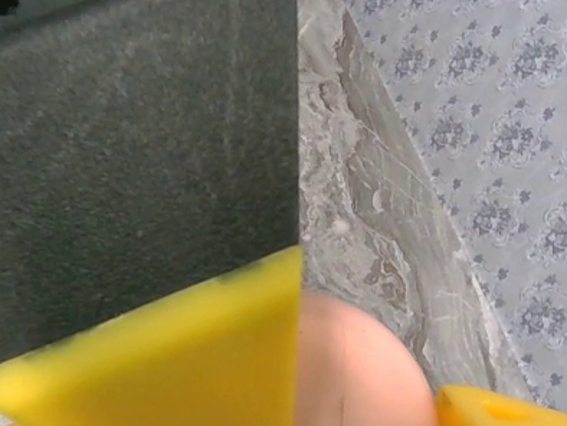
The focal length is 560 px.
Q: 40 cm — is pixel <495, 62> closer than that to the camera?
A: No
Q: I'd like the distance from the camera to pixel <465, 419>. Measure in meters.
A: 0.079 m
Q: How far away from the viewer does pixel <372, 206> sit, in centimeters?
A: 57.6 cm
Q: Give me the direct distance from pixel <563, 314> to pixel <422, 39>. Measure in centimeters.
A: 36.3 cm
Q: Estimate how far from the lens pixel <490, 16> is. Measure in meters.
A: 0.623 m
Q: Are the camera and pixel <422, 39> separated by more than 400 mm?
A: Yes
